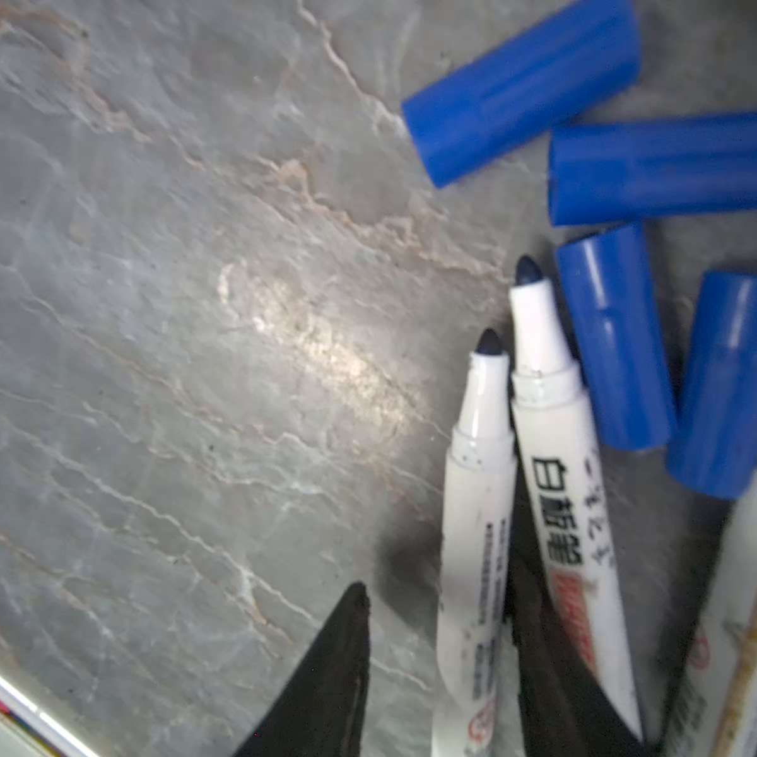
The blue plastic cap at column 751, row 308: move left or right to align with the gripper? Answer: left
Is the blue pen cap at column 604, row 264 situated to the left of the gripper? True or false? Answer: false
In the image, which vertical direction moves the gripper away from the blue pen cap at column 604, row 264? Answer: down
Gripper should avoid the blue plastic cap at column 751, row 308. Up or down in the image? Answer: down
